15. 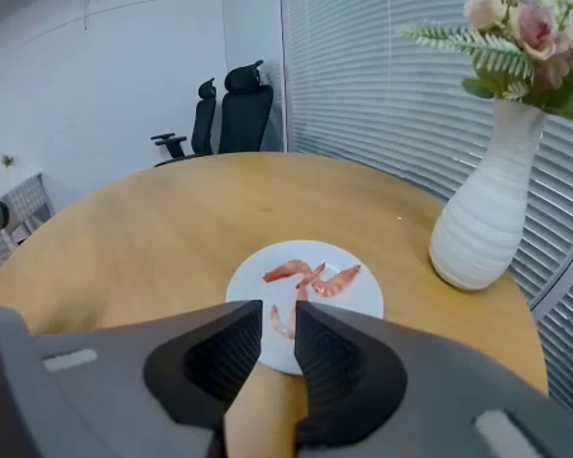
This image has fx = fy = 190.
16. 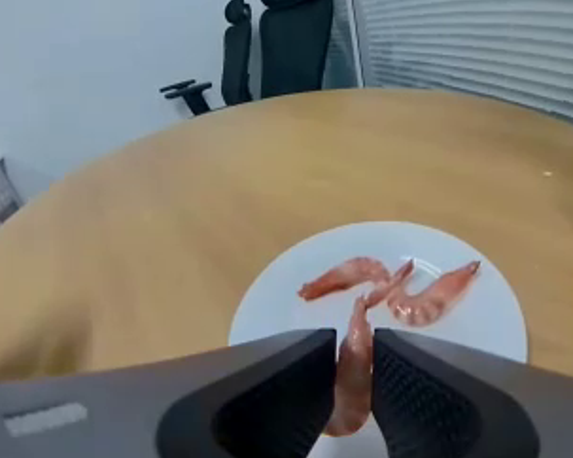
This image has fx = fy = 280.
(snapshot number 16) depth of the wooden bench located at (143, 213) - 0.336 metres
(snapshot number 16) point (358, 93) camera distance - 0.560 metres
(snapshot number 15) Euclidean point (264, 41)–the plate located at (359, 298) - 1.211 metres
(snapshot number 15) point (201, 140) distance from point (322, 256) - 1.653 metres
